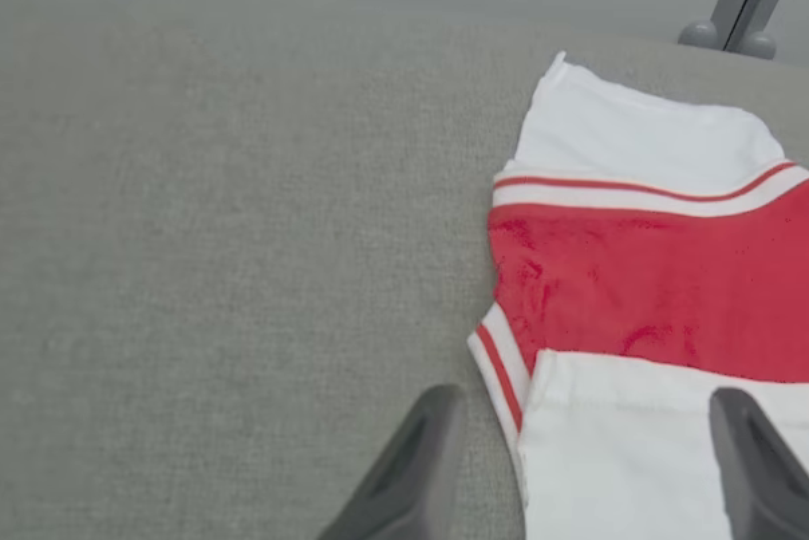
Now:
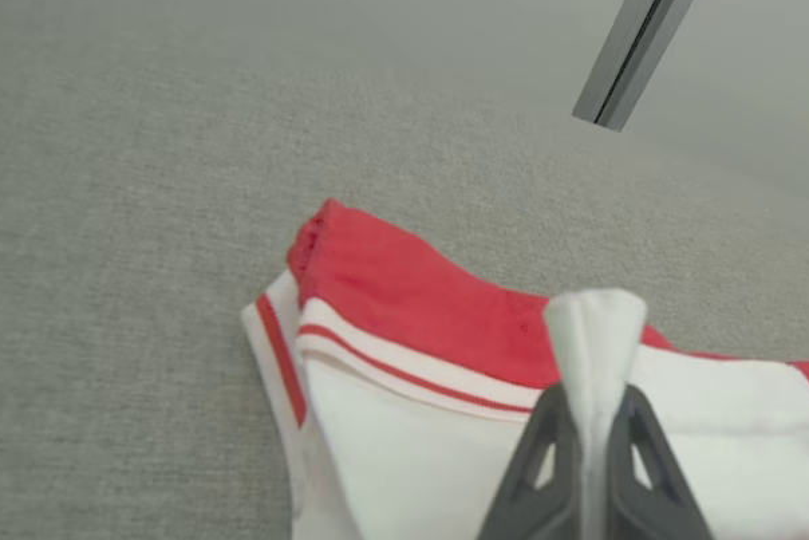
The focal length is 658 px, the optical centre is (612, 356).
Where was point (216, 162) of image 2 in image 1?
[418, 191]
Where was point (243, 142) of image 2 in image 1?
[434, 165]
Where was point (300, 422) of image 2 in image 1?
[517, 426]
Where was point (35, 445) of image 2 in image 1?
[346, 459]
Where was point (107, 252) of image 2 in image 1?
[359, 292]
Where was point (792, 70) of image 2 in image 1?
out of view
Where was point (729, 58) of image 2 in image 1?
out of view
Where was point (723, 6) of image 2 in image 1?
out of view
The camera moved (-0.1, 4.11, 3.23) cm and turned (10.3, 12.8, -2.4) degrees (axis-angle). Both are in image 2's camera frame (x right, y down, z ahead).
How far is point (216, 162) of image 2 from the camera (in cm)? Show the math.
Match in image 1: (418, 191)
Lens distortion: small
With the camera's turn undone = (418, 191) rotated by (-10.3, -12.8, 2.4) degrees = (258, 292)
Shift in y = 292 − 162 = 130 px
Pixels from centre = 292 − 356 = -64 px
Depth = (focal length × move down − pixels from centre × move ahead) ÷ shift = (658 × 4.11 − (-64) × 3.23) ÷ 130 = (2704.38 − (-206.72)) ÷ 130 = 2911.1 ÷ 130 = 22.4 cm
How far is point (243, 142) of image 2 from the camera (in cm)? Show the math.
Match in image 1: (434, 165)
Lens distortion: small
With the camera's turn undone = (434, 165) rotated by (-10.3, -12.8, 2.4) degrees = (280, 267)
Shift in y = 267 − 142 = 125 px
Pixels from centre = 267 − 356 = -89 px
Depth = (focal length × move down − pixels from centre × move ahead) ÷ shift = (658 × 4.11 − (-89) × 3.23) ÷ 125 = (2704.38 − (-287.47)) ÷ 125 = 2991.85 ÷ 125 = 23.9 cm
